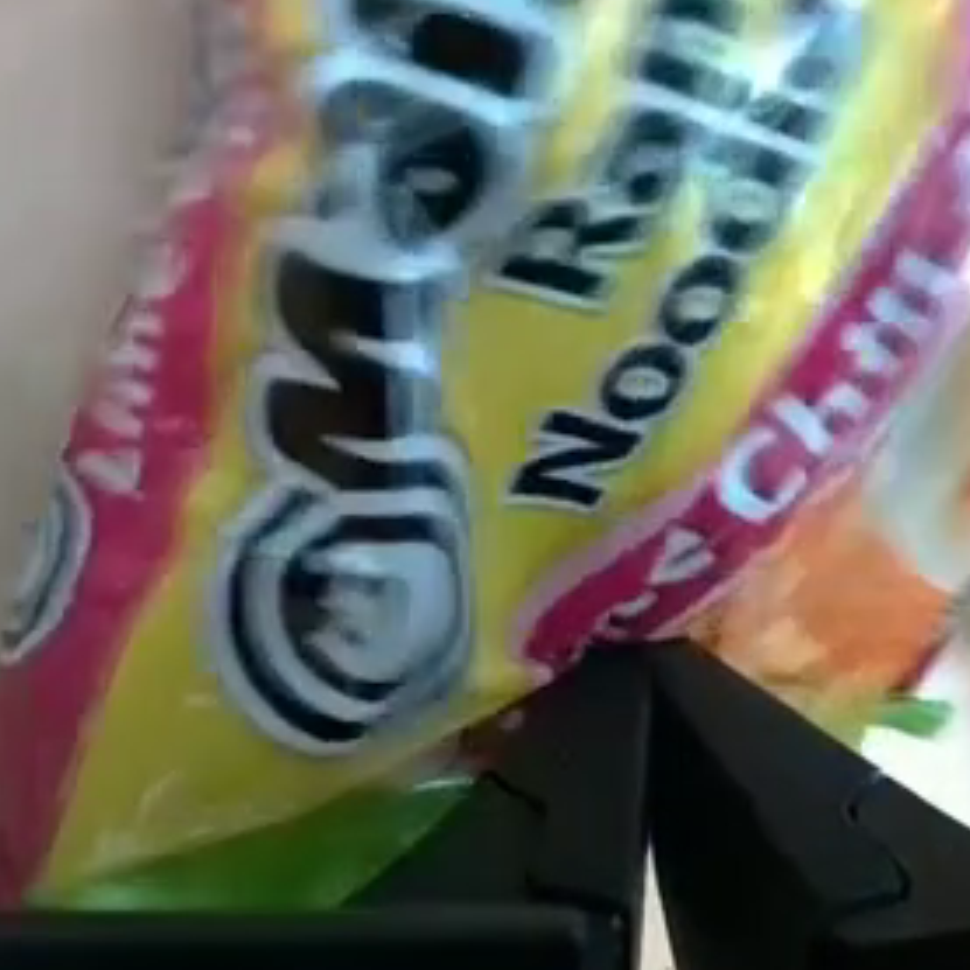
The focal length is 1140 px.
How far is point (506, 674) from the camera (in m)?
0.091
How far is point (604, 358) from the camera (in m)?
0.088
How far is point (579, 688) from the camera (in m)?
0.091
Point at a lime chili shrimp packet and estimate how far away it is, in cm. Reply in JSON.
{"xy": [614, 162], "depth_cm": 8.3}
